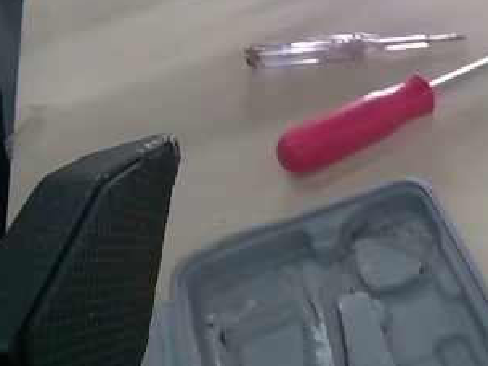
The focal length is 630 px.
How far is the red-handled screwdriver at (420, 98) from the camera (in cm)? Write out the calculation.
True size ≈ 2.2 cm
Edges: (411, 76), (427, 113)
Size in the image = √((427 - 411)² + (113 - 76)²) = 40 px
Depth = focal length × true size / size in the image = 630 × 2.2 / 40 = 34.6 cm
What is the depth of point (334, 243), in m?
0.291
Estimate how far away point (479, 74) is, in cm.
37.5
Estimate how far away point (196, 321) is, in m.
0.267
